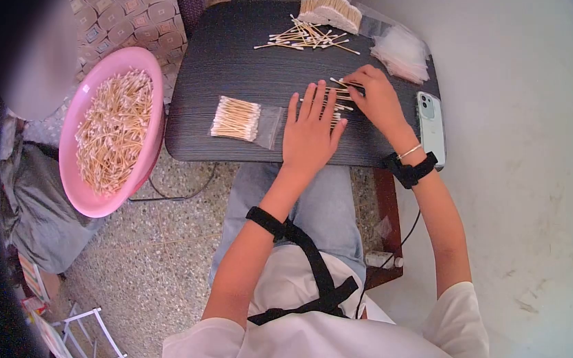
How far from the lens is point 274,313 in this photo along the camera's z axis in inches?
12.44

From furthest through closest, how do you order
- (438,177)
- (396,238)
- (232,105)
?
(396,238) > (232,105) > (438,177)

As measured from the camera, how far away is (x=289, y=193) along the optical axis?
31.0 cm

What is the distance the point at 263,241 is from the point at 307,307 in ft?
0.500

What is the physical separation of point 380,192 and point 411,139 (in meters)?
0.603

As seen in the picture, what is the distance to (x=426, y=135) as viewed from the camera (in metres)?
0.362

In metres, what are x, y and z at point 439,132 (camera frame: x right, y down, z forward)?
(0.332, -0.109, 0.365)

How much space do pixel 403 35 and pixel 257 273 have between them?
591mm

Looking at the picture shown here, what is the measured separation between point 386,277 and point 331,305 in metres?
0.507

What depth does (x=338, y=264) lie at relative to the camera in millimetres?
382

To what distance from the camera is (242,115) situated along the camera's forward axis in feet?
1.065

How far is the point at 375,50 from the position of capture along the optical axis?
359 mm

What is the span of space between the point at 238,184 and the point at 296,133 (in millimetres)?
255

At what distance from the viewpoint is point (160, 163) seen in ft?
2.620

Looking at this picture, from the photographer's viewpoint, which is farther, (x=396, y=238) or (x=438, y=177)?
(x=396, y=238)

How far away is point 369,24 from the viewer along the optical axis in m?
0.367

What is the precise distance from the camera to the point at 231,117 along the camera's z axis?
323 millimetres

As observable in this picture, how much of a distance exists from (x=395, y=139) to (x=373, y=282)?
24.79 inches

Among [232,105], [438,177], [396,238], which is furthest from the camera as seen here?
[396,238]

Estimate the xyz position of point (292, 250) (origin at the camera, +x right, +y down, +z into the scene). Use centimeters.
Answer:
(0.9, 13.7, 38.9)

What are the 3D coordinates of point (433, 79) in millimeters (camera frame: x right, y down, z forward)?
(348, -255, 381)

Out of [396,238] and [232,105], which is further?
[396,238]
